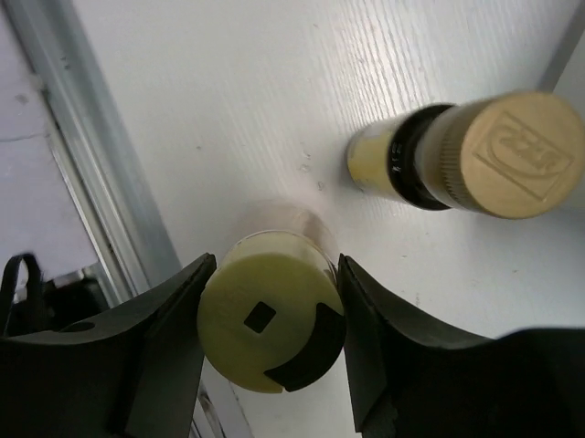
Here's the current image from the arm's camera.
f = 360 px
> how far between point (336, 37) and point (333, 226)
Measure in centimeters.
11.4 cm
> Which is at less depth: the amber bottle at (457, 160) or point (292, 422)?
the amber bottle at (457, 160)
> Which is nearer to us in this shot, point (352, 15) or the cream jar at (265, 338)?
the cream jar at (265, 338)
> Which is at less depth: point (561, 101) or point (235, 22)?
point (561, 101)
> Tell me how far into the scene point (333, 226) sits, measured from the camera. Measure in centimeters.
23.1 cm
> distance from camera to point (336, 37) in centimeters?
21.1 cm
> Between the cream jar at (265, 338) and the amber bottle at (457, 160), what's the distance in centimeters?
7.4 cm
> Estimate the camera's range to point (219, 145). Measure in centimeters.
22.4 cm
